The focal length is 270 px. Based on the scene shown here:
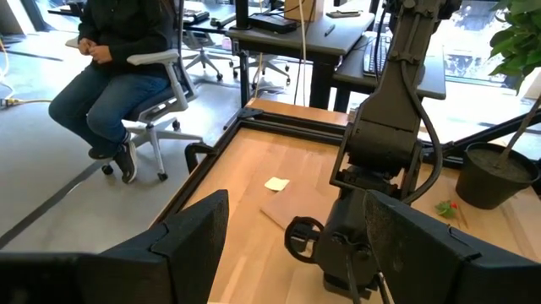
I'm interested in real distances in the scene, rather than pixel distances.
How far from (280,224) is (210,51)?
315.3 cm

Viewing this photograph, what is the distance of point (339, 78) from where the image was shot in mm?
917

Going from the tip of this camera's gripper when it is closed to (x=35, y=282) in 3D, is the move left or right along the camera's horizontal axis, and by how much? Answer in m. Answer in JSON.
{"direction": "left", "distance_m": 0.041}

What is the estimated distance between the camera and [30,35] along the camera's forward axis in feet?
12.747

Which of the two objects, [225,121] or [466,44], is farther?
[466,44]

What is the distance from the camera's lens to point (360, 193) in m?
0.281

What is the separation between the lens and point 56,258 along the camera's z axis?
1.39 inches

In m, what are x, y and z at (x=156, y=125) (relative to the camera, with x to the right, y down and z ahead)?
(-0.878, -0.223, 2.062)

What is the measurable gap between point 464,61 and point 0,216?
4.094m

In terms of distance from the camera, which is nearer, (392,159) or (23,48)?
(392,159)

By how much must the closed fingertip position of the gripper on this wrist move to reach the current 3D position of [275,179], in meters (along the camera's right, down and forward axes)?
(-0.003, 0.036, 0.500)

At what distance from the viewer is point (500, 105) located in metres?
2.633

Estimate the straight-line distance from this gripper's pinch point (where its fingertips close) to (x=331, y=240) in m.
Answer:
0.185

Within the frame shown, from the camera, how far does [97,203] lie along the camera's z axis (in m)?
1.620

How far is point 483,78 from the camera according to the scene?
2.965 meters

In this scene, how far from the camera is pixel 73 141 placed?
6.834 feet

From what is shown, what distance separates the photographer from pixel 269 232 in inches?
19.79

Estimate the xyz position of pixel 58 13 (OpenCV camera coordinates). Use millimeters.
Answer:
(-1643, -1089, 2076)

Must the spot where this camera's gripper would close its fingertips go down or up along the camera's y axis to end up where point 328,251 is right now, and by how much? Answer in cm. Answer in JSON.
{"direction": "down", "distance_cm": 8.1}

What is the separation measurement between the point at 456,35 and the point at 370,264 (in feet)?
11.096

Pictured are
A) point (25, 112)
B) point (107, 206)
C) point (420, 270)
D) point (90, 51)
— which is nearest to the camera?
point (420, 270)

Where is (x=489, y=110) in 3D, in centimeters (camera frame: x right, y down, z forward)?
(205.3, -42.4, 256.9)

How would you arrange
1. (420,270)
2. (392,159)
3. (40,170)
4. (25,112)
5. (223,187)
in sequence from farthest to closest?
1. (25,112)
2. (40,170)
3. (223,187)
4. (392,159)
5. (420,270)

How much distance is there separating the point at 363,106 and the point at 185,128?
207.8 cm

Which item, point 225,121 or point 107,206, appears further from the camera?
point 225,121

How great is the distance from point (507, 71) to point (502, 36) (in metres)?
0.058

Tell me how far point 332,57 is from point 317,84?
0.109 m
